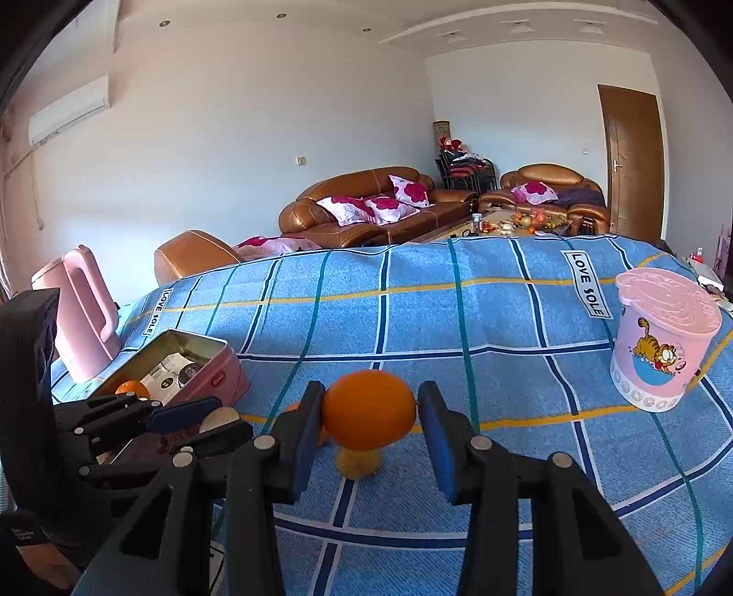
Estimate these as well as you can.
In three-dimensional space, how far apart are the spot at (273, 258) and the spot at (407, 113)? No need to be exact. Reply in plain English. I'd say 154 inches.
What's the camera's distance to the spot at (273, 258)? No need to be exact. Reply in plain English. 15 inches, roughly.
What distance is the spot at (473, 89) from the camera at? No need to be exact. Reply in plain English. Around 112 inches.
